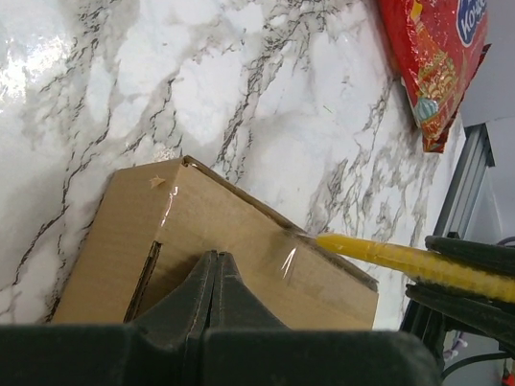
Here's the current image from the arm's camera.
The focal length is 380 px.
distance, fingertips to the red snack bag at (435,17) (inches) ... 14
left or right the box at (167,213) ... left
